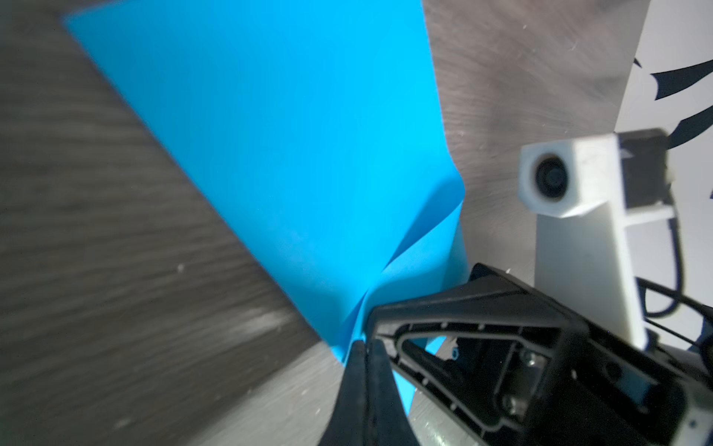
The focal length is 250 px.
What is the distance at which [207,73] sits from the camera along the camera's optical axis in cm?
5.7

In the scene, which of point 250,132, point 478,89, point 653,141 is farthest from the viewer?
point 478,89

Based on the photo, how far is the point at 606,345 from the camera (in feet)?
0.313

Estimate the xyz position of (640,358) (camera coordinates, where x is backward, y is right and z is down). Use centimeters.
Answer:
(-8.7, 9.7, 4.7)

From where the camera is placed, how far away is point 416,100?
10.0 cm

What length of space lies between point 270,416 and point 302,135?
9.7 centimetres

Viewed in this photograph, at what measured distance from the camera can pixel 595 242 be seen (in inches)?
4.19

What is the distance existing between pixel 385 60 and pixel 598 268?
0.118 meters

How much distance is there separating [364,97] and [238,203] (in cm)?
5.0

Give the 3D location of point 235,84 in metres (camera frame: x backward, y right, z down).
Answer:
(-0.060, -0.031, -0.029)

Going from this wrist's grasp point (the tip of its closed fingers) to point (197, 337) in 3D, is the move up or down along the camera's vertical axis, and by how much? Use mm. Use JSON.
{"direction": "up", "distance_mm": 18}

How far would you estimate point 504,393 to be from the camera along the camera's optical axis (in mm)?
107

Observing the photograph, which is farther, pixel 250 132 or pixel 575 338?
pixel 575 338

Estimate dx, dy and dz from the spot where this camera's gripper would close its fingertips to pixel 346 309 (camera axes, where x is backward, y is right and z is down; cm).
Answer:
(-1.1, -0.7, -1.3)

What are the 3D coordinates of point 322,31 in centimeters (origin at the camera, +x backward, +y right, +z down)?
(-6.9, -1.1, -4.7)

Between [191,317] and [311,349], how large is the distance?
1.86 inches

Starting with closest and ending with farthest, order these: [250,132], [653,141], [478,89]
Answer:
1. [250,132]
2. [653,141]
3. [478,89]

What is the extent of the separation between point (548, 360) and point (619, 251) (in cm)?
4.9

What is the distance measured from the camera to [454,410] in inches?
4.30

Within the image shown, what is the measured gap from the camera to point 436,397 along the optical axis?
4.36 inches

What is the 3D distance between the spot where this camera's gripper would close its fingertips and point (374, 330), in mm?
14

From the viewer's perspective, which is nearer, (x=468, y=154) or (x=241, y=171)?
(x=241, y=171)

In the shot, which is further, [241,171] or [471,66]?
[471,66]

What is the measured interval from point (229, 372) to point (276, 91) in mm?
81

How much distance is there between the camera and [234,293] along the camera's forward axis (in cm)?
7.4

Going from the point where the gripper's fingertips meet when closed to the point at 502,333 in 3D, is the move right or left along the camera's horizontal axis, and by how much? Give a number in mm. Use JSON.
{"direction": "right", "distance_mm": 58}

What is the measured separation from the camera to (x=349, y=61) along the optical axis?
76mm
